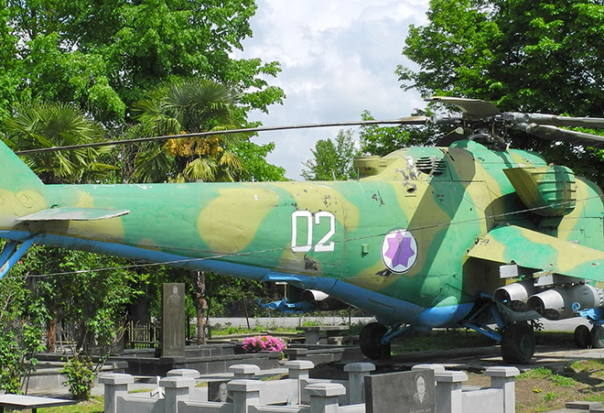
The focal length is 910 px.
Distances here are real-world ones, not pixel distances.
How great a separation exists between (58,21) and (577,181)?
86.1 feet

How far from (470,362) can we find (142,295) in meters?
18.5

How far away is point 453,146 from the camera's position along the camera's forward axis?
67.3ft

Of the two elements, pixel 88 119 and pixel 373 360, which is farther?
pixel 88 119

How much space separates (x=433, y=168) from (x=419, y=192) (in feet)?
2.66

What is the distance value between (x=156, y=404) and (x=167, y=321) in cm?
1109

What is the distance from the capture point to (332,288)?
17.7 m

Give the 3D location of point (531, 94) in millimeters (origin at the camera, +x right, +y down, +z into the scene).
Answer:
(7905, -3882, 32187)

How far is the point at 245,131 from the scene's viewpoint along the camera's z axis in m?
13.3

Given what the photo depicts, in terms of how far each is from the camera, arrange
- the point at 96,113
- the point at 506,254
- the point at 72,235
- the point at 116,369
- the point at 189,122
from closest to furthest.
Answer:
the point at 72,235 < the point at 506,254 < the point at 116,369 < the point at 189,122 < the point at 96,113

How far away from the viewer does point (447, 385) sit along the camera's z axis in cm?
1459

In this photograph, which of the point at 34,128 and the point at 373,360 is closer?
the point at 373,360

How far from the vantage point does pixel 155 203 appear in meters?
14.2

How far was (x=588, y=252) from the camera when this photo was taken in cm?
2056

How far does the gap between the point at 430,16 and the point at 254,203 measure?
2631 cm

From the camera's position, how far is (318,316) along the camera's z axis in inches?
2482

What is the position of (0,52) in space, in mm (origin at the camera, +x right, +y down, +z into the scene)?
(-11996, -6114, 35244)

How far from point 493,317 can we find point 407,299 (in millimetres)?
2841

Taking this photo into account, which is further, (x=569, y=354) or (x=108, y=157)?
(x=108, y=157)

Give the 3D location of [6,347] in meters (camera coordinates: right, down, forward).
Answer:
(-6.20, 2.97, 18.86)

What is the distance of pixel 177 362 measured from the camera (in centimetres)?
2461

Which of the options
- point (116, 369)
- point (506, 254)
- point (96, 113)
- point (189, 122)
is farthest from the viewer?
point (96, 113)

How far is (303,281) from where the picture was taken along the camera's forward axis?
56.0ft
